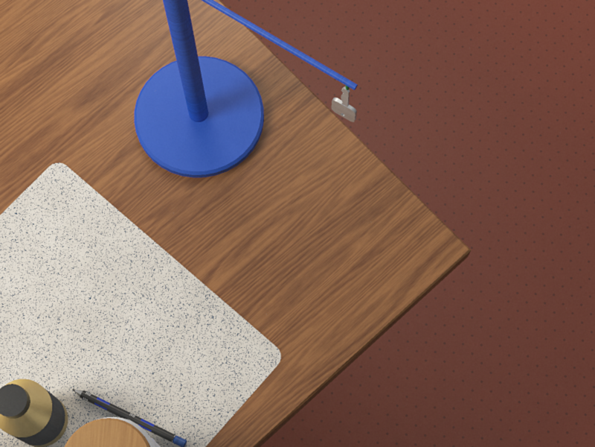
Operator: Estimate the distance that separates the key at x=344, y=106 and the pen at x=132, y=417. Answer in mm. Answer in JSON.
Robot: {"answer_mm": 397}
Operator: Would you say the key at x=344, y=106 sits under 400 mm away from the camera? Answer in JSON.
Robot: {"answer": false}
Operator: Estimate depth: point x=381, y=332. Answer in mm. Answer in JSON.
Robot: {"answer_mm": 1148}
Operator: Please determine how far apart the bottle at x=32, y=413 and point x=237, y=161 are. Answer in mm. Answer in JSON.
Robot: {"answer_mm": 354}
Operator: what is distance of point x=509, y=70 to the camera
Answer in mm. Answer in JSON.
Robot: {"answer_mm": 2012}
